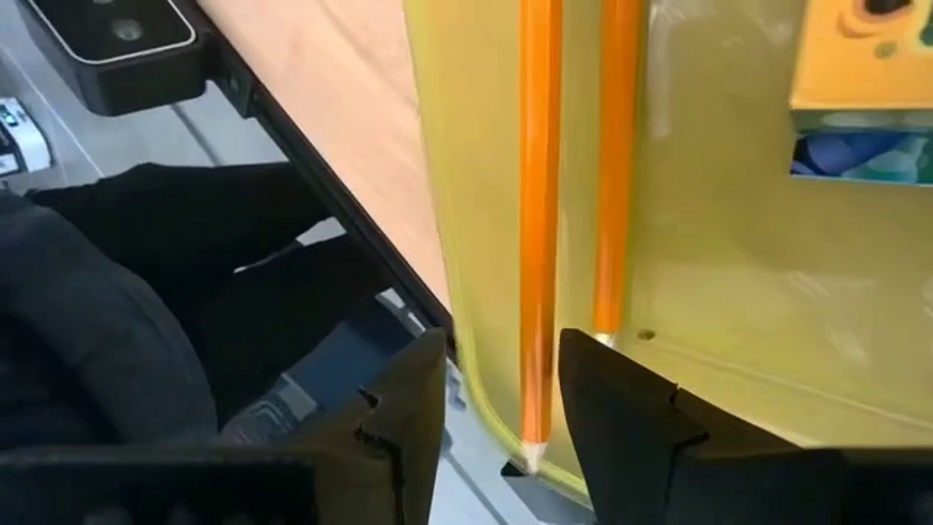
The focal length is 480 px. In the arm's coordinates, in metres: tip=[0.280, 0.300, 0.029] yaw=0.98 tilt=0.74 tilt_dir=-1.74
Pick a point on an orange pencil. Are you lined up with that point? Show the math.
Orange pencil: pixel (548, 34)
Where the gripper would land, going straight down: (574, 283)
Offset right in the image: about -0.007 m
Offset up in the image: about 0.063 m
Image right, in the arm's axes = (cos(yaw), sin(yaw)) = (cos(0.98), sin(0.98)) = (0.557, 0.830)
Image up, in the arm's axes = (-sin(yaw), cos(yaw)) = (-0.830, 0.557)
Move = offset right * image right + offset up * image up = -0.007 * (0.557, 0.830) + 0.063 * (-0.830, 0.557) = (-0.056, 0.029) m
Goal = tip + move = (0.280, 0.300) + (-0.056, 0.029) = (0.224, 0.329) m
Distance to move = sqrt((-0.056)^2 + 0.029^2) = 0.063 m
Lined up (within 0.02 m)? 0.063 >= 0.02, so no
